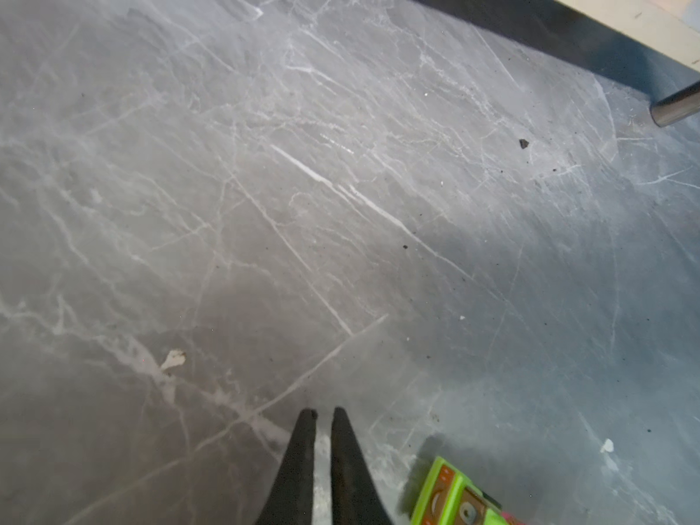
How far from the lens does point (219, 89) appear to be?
0.124 m

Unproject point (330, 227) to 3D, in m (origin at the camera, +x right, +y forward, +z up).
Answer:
(-0.010, 0.137, 0.015)

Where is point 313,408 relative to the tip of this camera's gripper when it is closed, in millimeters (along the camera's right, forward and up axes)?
(-6, 25, -6)

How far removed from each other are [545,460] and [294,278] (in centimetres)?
16.6

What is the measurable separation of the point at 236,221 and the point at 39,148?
0.070m

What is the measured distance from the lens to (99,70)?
104 mm

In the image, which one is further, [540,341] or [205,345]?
[540,341]

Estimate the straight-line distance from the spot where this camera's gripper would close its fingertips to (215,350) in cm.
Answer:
4.7

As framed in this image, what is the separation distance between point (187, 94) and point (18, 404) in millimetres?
117

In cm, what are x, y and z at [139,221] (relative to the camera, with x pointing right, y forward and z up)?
(-7.9, 10.2, 1.4)

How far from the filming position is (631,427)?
8.23 inches

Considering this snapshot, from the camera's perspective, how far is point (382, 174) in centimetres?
15.5

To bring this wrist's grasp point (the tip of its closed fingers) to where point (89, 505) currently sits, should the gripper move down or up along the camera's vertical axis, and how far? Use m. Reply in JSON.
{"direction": "down", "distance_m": 0.021}

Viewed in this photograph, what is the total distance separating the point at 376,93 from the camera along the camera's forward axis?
0.162m

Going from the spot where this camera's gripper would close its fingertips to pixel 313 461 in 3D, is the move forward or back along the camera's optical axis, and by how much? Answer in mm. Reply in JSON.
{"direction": "back", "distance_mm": 22}

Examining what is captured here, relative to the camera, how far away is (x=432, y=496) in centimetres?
12.6

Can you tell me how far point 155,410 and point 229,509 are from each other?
0.138ft

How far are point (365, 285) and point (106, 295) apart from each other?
0.101 meters

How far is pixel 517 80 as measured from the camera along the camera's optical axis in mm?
222

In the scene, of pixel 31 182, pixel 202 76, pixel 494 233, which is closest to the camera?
pixel 31 182

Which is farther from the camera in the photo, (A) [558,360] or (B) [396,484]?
(A) [558,360]

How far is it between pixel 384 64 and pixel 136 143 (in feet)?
0.442

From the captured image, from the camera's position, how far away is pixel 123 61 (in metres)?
0.108

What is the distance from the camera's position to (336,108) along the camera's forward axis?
0.149m

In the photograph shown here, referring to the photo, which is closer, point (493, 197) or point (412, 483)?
point (412, 483)

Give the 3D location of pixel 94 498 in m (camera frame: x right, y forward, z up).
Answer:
(-0.080, 0.086, -0.069)

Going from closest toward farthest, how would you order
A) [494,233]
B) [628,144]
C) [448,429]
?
1. [448,429]
2. [494,233]
3. [628,144]
